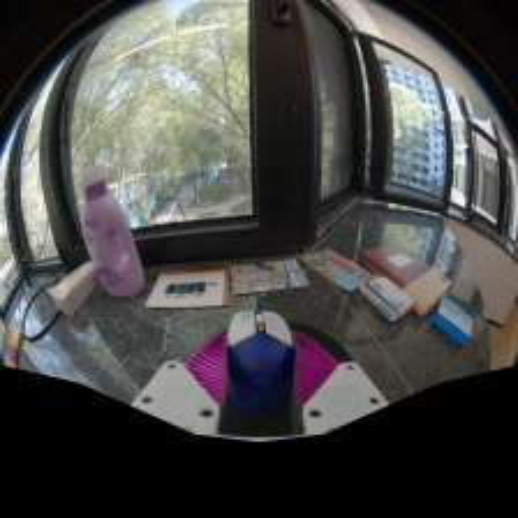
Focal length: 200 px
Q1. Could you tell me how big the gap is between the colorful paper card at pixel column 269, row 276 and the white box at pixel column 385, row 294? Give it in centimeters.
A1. 10

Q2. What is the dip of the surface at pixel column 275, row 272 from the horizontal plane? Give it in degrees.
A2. 1

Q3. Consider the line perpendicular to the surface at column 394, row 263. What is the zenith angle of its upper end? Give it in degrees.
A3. 1

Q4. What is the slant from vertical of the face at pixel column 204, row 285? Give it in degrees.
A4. 90

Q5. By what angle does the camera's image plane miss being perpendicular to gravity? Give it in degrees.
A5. 59

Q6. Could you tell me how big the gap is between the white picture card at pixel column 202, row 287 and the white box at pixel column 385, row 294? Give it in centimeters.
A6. 24

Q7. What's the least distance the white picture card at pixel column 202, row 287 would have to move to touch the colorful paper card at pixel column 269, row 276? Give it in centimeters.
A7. 1

